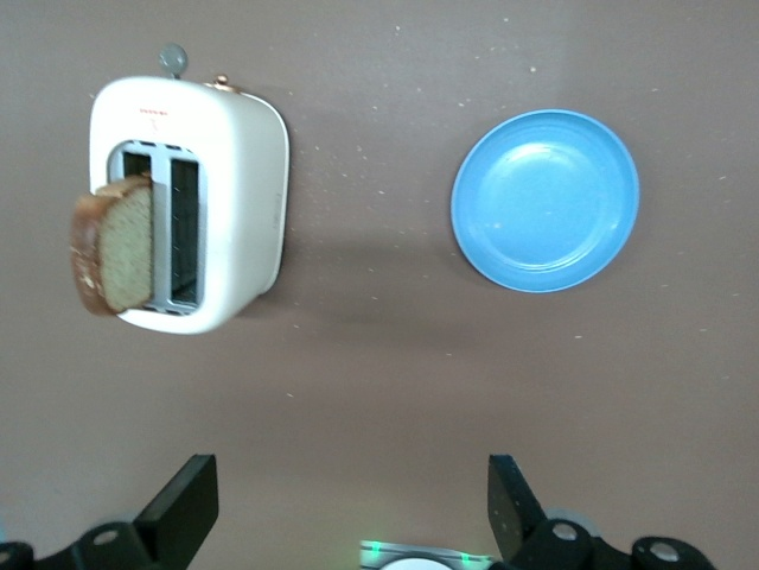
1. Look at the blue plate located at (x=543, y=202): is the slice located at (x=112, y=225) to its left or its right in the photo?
Left
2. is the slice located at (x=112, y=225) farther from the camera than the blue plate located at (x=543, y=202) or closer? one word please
Closer
